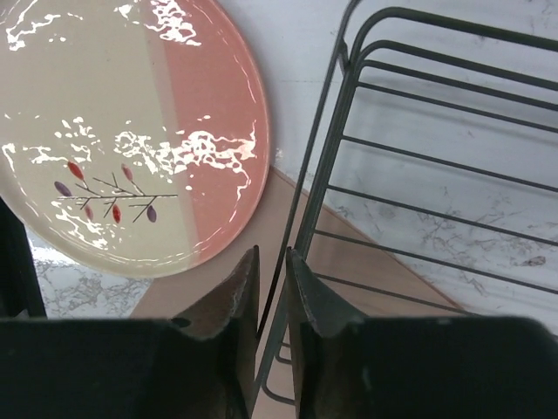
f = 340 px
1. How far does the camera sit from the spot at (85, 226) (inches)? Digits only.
10.0
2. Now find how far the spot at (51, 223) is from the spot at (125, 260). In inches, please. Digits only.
2.5
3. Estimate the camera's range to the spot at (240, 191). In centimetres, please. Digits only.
22.9
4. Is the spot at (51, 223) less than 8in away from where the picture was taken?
No
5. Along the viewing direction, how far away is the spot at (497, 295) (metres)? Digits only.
0.242
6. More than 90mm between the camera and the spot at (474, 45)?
Yes
